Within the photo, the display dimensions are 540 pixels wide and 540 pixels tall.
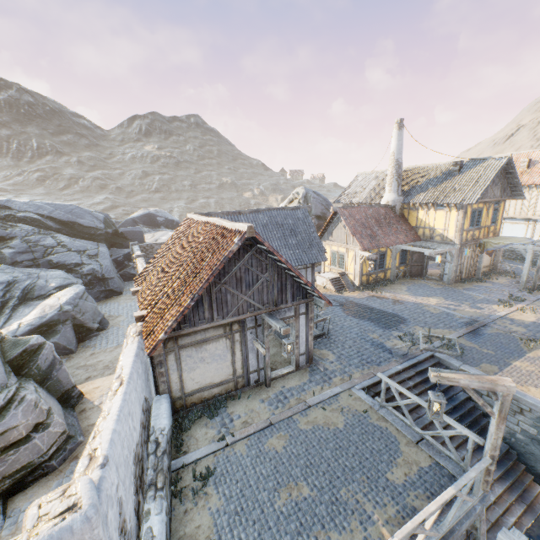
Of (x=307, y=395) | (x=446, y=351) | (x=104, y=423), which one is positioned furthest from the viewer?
(x=446, y=351)

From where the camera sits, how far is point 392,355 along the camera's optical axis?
11.7 metres

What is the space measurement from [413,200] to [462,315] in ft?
33.4

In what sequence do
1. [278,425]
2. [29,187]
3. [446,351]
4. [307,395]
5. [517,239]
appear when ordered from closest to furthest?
[278,425] → [307,395] → [446,351] → [517,239] → [29,187]

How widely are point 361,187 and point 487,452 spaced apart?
82.2 feet

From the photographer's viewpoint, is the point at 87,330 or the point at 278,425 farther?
the point at 87,330

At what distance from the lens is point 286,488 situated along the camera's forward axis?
21.5ft

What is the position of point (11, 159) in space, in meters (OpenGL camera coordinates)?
(-62.92, 26.79, -65.69)

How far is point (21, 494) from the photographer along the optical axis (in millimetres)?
6613

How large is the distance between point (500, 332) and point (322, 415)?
424 inches

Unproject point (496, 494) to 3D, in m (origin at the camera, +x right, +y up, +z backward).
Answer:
(7.19, -7.14, -8.57)

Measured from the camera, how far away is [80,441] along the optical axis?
7930mm

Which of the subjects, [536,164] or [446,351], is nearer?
[446,351]

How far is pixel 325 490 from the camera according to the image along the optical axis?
21.2ft

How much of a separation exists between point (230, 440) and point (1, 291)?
541 inches

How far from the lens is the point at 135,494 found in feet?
17.5

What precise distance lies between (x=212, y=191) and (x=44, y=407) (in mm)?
73724

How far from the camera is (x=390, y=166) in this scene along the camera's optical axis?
21781 mm

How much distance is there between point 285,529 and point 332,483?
151cm

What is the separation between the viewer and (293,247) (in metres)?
15.7

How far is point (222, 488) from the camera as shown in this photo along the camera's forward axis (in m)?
6.60

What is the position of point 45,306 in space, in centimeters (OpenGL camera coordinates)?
(-1081, -177, -1303)

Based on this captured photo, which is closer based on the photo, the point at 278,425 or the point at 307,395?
the point at 278,425
